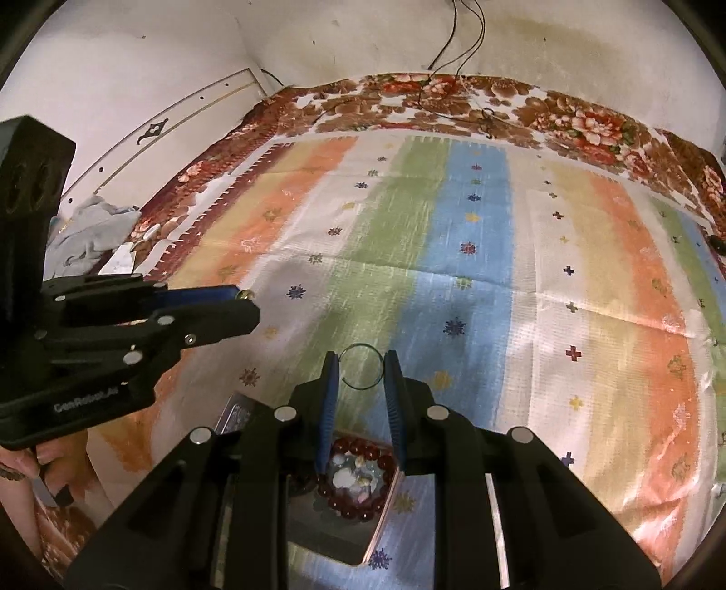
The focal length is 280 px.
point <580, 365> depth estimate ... 22.0 centimetres
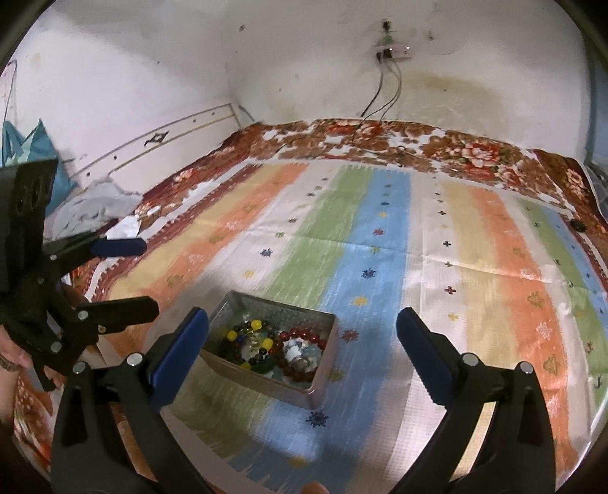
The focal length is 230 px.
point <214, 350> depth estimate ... 25.9 centimetres
